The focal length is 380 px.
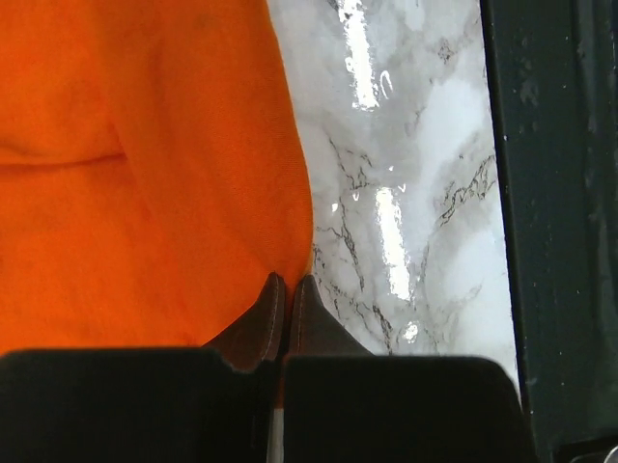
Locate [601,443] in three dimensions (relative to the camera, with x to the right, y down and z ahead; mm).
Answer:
(162, 116, 209)

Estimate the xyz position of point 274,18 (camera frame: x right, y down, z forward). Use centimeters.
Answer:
(-1.7, -10.0, 17.2)

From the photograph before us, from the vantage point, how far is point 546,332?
19.9 centimetres

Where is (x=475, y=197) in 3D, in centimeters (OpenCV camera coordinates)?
(8.2, -1.9, 18.8)

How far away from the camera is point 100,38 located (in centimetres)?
15.8

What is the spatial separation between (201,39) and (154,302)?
118 millimetres

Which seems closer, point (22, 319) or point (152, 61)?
point (152, 61)

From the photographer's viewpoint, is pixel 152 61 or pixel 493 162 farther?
pixel 493 162

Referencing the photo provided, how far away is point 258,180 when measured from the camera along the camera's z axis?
15.1 centimetres

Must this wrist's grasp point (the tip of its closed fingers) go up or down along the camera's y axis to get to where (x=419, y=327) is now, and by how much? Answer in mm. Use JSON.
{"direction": "down", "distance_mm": 28}

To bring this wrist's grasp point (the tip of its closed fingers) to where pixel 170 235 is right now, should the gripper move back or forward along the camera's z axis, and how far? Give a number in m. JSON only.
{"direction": "forward", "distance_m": 0.022}

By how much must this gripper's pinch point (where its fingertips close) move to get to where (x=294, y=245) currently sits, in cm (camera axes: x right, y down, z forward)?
(-0.1, -1.5, 0.0)

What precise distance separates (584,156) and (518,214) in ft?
0.144

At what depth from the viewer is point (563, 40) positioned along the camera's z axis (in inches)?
7.10

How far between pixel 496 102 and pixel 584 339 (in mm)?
134

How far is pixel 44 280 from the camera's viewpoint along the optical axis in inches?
6.99

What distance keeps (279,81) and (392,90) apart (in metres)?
0.058

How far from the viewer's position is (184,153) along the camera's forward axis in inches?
6.33

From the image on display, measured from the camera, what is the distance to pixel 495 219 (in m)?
0.190

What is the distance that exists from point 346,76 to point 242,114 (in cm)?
5.7

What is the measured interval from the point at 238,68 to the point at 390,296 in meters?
0.127

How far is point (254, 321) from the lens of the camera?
9.6 cm

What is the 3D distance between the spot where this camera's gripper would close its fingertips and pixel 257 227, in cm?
2.8

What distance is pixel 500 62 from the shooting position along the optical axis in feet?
0.591

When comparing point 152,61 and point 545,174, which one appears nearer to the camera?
point 152,61
